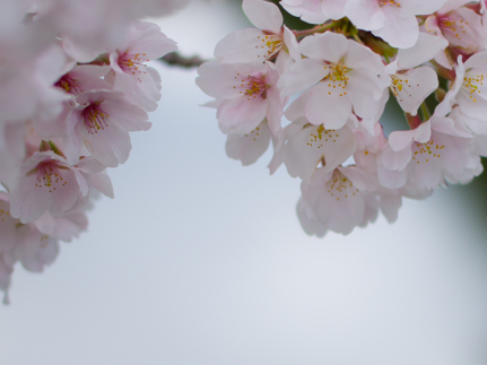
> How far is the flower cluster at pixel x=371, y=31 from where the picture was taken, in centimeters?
approx. 40.8 cm
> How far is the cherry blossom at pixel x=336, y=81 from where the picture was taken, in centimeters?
approx. 40.8 cm
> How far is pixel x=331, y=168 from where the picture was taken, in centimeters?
approx. 43.4 cm
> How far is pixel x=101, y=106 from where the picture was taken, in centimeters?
approx. 41.9 cm
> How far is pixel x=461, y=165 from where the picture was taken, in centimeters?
approx. 42.9 cm
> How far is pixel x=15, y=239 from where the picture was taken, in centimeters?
approx. 46.1 cm
